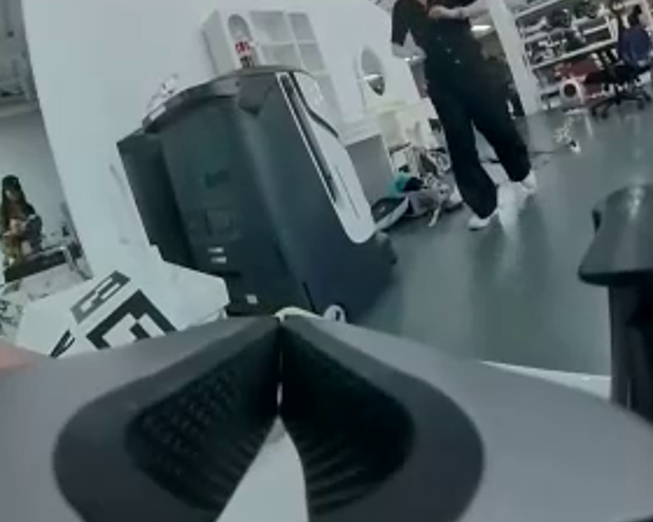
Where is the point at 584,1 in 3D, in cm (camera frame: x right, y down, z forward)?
(400.2, -344.0, 369.7)

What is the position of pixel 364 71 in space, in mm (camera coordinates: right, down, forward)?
(469, -2054, 3502)

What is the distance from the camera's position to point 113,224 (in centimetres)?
125.3

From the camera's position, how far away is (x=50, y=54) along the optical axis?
3.187 feet

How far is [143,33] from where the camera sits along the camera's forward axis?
1.881m

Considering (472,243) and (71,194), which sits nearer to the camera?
(71,194)

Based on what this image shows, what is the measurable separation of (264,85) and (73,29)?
877 mm

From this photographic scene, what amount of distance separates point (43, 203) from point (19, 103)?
129.5 cm

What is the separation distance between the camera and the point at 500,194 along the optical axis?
220.7cm

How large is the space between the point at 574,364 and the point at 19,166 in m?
5.125

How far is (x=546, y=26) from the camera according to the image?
4202mm

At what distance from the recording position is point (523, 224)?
1.701 metres

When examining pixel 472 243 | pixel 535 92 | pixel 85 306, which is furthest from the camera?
pixel 535 92

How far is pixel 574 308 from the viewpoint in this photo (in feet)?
3.427

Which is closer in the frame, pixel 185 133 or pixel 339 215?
pixel 185 133

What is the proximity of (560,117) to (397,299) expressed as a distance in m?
3.919

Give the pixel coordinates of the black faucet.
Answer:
[637,306]

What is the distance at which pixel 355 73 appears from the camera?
3.379 m
